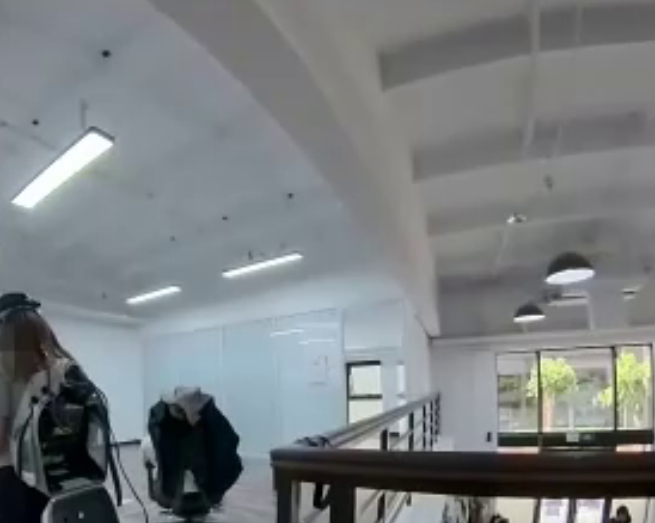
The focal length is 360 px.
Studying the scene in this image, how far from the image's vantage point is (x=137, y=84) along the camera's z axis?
2.625 m

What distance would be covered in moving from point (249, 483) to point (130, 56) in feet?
14.227

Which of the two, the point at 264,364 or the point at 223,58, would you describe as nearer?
the point at 223,58

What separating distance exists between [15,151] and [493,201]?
5.493 m

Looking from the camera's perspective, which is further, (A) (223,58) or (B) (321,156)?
(B) (321,156)

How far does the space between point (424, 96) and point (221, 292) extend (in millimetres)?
3926

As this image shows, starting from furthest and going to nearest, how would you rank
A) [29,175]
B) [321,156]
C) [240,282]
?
[240,282] > [29,175] > [321,156]

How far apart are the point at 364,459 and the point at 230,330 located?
16.601 ft

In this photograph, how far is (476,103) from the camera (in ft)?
11.699

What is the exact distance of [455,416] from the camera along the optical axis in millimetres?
5988

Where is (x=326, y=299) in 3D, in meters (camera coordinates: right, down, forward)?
(-0.008, 0.552, 5.480)

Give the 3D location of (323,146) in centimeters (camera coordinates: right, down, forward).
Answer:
(-0.2, -47.1, 157.5)

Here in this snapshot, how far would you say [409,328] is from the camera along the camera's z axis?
16.993 feet

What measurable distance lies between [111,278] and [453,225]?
211.16 inches

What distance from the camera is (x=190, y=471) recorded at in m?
1.749

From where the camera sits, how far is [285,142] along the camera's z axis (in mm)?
3815

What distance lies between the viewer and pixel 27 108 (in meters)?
2.357

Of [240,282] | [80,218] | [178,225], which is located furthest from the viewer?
[240,282]

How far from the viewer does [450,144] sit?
416.3 cm

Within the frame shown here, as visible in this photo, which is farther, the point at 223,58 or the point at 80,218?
the point at 80,218

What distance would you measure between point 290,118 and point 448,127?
2977mm

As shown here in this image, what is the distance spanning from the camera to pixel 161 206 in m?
4.382

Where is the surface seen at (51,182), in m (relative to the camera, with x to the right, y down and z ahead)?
(-1.915, -0.721, 2.193)
